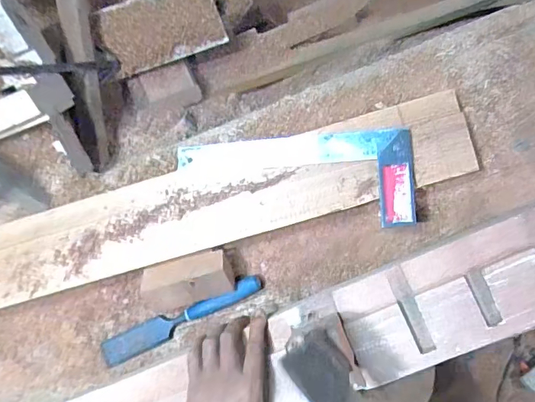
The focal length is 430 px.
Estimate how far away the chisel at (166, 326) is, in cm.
60.4
